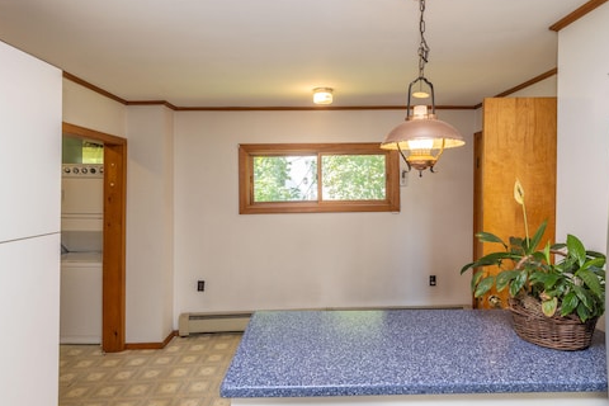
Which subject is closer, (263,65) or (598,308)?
(598,308)

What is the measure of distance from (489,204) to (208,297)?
3.02m

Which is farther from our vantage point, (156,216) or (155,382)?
(156,216)

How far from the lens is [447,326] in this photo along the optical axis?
5.21ft

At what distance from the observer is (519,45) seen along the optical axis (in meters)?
2.37

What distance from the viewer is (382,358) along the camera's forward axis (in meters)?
1.28

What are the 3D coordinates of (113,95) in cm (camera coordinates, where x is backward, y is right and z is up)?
(-363, -168, 94)

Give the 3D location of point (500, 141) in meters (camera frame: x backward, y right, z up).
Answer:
(-2.25, 1.16, 0.36)

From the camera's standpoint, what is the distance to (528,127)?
2236 millimetres

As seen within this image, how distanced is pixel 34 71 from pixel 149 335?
276cm

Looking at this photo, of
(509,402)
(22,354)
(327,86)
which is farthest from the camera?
(327,86)

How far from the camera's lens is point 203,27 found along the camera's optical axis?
2.18 meters

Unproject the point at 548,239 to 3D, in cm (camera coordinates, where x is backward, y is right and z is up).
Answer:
(-216, 142, -21)

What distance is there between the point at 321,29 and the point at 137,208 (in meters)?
2.59

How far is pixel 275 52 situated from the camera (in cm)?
254

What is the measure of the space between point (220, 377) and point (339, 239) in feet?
5.79

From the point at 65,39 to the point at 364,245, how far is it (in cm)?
300

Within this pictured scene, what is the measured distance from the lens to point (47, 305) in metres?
1.85

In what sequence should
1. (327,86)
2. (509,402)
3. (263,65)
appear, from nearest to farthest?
1. (509,402)
2. (263,65)
3. (327,86)

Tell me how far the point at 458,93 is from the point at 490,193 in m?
1.66

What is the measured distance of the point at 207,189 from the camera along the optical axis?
4.19m

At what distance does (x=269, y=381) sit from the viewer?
113 centimetres
